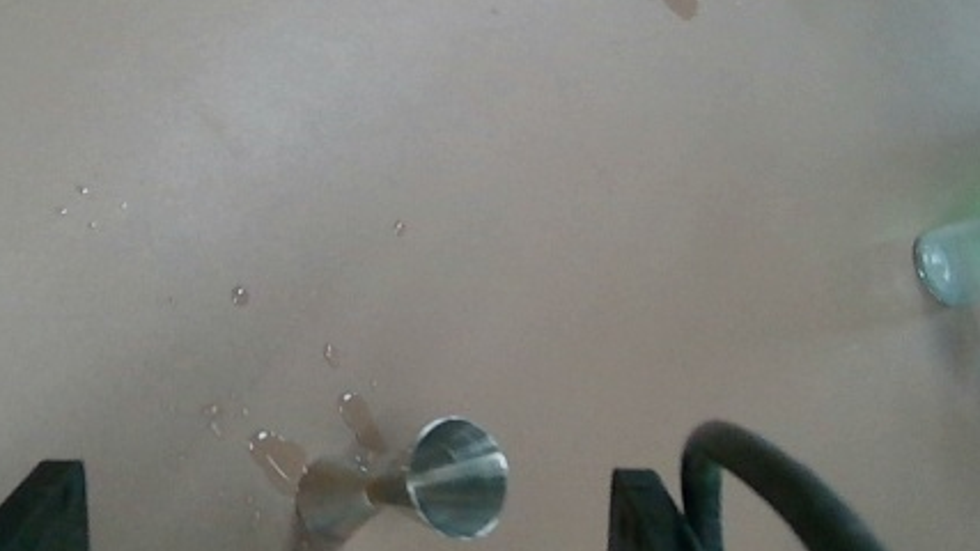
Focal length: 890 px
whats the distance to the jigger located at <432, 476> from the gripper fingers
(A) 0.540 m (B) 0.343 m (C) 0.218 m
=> (C)
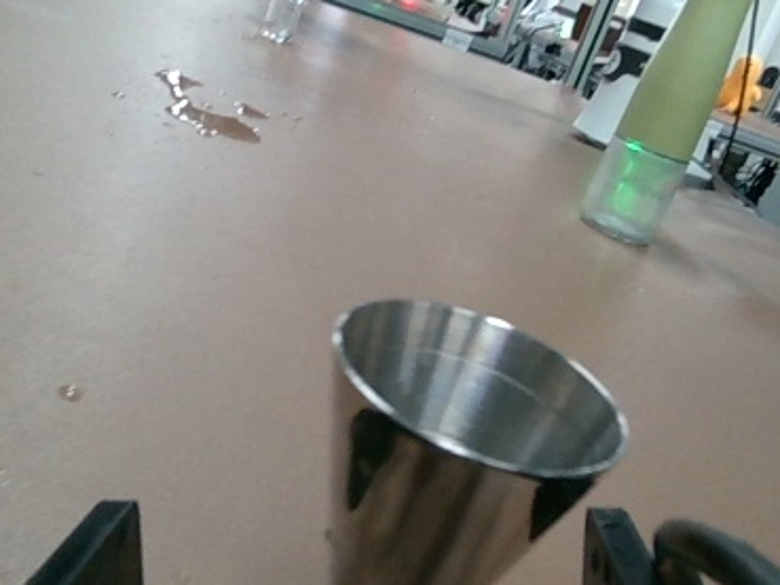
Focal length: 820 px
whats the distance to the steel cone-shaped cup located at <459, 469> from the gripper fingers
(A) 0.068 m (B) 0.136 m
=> (A)
